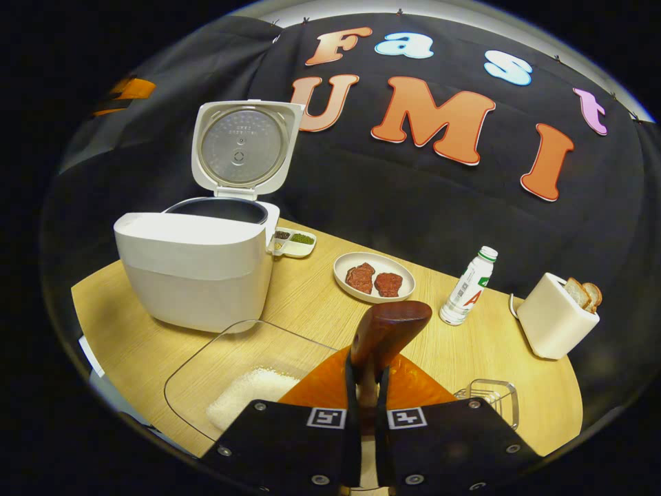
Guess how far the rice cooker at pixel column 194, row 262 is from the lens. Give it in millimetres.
206
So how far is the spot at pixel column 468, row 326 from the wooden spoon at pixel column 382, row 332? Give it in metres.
0.446
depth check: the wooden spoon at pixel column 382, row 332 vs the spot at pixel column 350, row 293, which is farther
spot at pixel column 350, row 293
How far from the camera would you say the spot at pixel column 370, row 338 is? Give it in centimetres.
7.6
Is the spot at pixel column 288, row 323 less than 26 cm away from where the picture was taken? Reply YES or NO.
NO
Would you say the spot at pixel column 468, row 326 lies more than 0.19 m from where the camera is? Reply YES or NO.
YES
